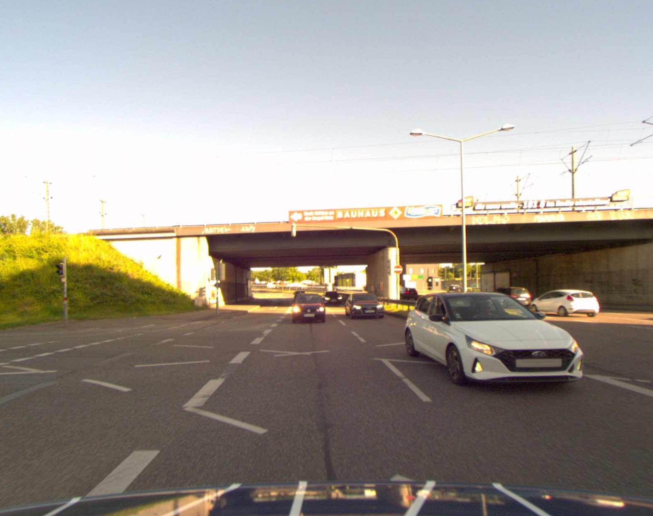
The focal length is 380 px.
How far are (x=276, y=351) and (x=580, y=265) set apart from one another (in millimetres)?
37461

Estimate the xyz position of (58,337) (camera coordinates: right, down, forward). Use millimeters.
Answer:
(-10922, 3217, 14482)

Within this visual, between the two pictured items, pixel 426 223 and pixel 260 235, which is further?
pixel 260 235

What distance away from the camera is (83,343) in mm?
12076

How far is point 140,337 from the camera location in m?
13.7

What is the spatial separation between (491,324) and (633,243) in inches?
1526

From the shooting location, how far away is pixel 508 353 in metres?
6.00

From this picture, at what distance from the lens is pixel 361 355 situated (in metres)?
9.32

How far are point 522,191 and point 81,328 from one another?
4864cm

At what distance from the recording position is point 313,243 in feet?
107

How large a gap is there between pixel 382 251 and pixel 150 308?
1892 cm

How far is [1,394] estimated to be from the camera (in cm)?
595

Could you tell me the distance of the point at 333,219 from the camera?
3062 cm

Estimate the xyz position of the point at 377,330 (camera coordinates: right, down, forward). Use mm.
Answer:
(1960, 2878, 14749)

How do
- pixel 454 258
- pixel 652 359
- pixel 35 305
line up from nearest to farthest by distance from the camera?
pixel 652 359 < pixel 35 305 < pixel 454 258

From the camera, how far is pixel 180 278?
31.4 meters

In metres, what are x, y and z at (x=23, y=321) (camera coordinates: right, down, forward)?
(-16.27, 3.41, 18.99)

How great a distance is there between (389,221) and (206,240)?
15.1 meters

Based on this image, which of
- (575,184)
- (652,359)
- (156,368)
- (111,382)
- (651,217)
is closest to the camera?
(111,382)

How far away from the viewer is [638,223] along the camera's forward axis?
31.1 m

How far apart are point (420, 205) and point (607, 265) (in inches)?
722

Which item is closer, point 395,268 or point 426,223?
point 395,268

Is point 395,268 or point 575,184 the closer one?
point 395,268
